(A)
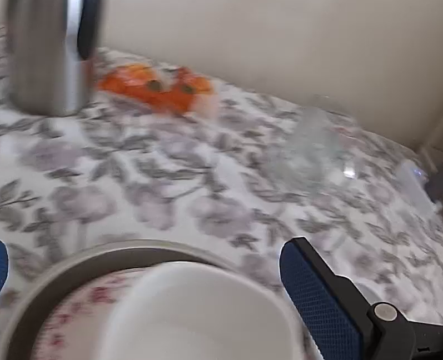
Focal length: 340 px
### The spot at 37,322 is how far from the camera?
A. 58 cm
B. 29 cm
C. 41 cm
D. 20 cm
D

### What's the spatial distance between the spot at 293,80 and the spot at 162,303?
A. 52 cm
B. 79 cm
A

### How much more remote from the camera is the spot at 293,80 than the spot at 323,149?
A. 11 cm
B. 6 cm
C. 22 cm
C

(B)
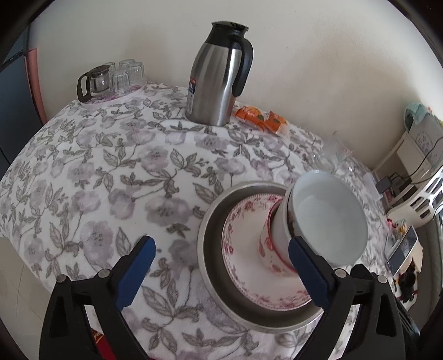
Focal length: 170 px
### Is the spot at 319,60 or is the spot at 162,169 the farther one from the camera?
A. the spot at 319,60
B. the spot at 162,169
A

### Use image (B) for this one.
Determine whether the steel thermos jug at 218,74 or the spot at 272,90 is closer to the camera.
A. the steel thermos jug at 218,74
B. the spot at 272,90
A

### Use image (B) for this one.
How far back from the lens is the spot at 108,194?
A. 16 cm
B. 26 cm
B

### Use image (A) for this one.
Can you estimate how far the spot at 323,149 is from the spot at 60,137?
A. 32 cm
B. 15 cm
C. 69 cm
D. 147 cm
A

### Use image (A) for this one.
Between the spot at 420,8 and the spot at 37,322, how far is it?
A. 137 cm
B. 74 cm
B

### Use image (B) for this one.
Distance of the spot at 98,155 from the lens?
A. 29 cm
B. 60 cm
A

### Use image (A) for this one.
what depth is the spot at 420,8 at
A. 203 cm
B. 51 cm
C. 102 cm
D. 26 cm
B

